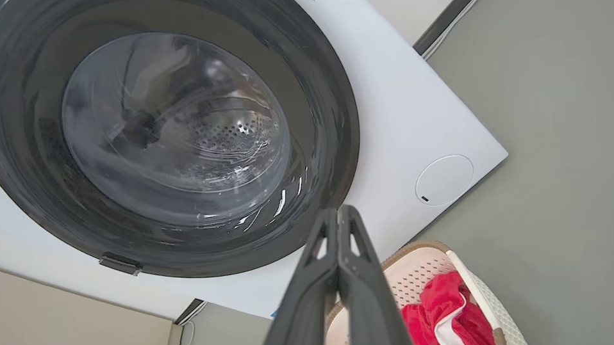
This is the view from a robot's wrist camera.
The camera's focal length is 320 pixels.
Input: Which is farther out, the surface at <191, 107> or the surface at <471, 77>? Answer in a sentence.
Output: Given the surface at <191, 107> and the surface at <471, 77>, the farther one from the lens is the surface at <471, 77>.
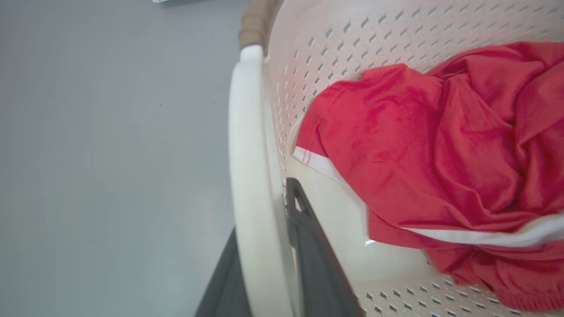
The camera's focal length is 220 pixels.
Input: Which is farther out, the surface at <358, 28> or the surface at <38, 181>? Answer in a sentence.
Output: Given the surface at <358, 28> and the surface at <38, 181>, the farther one from the lens is the surface at <38, 181>.
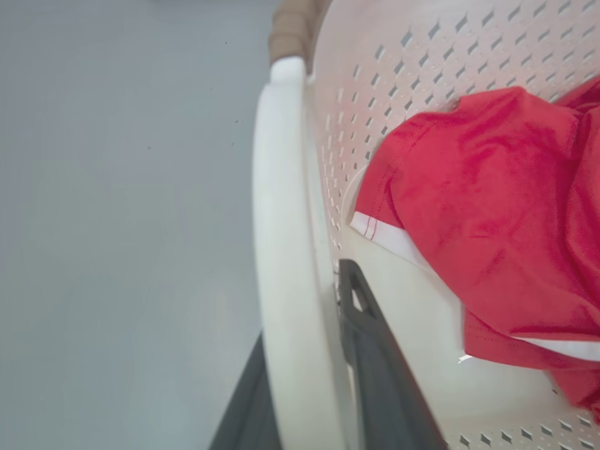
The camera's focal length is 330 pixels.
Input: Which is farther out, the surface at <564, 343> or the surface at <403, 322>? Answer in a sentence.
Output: Given the surface at <564, 343> and the surface at <403, 322>, the farther one from the lens is the surface at <403, 322>.
